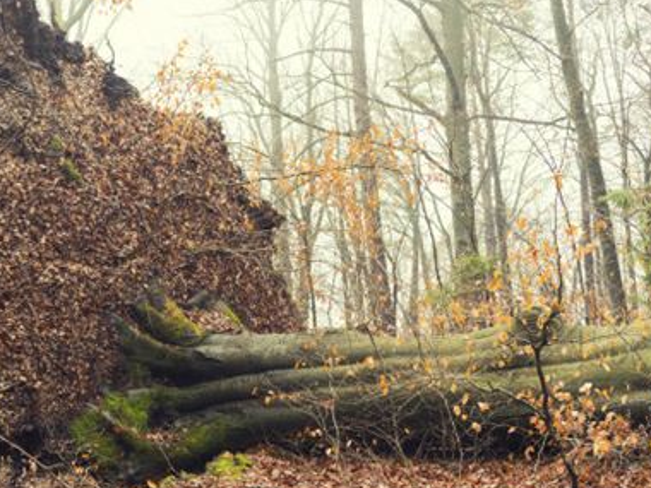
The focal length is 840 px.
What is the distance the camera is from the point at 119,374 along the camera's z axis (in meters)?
10.5

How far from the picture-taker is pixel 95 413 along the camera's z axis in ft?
32.5

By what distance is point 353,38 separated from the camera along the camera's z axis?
2014cm

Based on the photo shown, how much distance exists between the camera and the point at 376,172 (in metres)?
17.1

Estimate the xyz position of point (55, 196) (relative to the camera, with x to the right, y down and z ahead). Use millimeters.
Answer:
(-3431, -610, 10670)

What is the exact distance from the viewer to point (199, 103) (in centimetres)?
1292

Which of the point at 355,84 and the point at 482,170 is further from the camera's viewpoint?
the point at 482,170

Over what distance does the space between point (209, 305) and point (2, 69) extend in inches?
170

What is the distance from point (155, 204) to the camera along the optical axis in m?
11.7

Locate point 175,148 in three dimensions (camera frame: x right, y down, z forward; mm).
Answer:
(-2183, -1396, 12254)

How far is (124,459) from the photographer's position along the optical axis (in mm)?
9568

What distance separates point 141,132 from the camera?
1213 centimetres

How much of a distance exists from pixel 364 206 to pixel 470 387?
285 inches

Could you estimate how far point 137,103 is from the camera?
12394 millimetres

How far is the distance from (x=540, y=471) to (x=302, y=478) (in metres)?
2.57

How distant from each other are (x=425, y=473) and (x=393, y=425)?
678 millimetres

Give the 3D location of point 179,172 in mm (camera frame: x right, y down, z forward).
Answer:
(-2122, -1042, 12191)

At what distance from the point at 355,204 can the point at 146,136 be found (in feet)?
16.7

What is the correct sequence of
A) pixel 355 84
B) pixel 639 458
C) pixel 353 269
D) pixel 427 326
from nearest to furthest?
pixel 639 458 < pixel 427 326 < pixel 353 269 < pixel 355 84

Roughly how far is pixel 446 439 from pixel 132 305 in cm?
428

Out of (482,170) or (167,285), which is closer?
(167,285)

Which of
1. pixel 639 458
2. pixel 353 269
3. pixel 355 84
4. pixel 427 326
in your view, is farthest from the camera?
pixel 355 84

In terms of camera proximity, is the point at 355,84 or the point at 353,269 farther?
the point at 355,84
